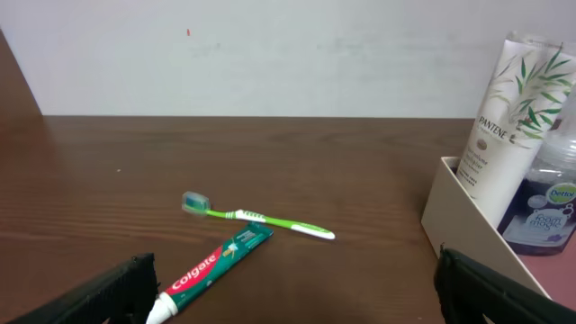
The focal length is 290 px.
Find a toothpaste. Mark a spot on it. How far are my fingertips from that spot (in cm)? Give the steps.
Where the fingertips would meet: pixel (287, 266), depth ~ 9.5 cm
Toothpaste: pixel (183, 292), depth ~ 25.2 cm
Ahead = object depth - fingertip depth = 25.2 - 9.5 = 15.7 cm
Right of the fingertips ~ -9.2 cm
Down from the fingertips ~ 7.9 cm
Total distance = sqrt(ahead**2 + right**2 + down**2) = sqrt(15.7**2 + (-9.2)**2 + 7.9**2) = 19.8 cm
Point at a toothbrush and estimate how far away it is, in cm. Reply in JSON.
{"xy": [194, 202], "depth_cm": 35.6}
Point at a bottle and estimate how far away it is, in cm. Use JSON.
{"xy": [536, 226], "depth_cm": 28.3}
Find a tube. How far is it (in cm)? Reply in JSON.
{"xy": [533, 80], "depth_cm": 20.8}
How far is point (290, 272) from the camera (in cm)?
29.2
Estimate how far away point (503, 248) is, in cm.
19.7
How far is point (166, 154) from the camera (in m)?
0.493
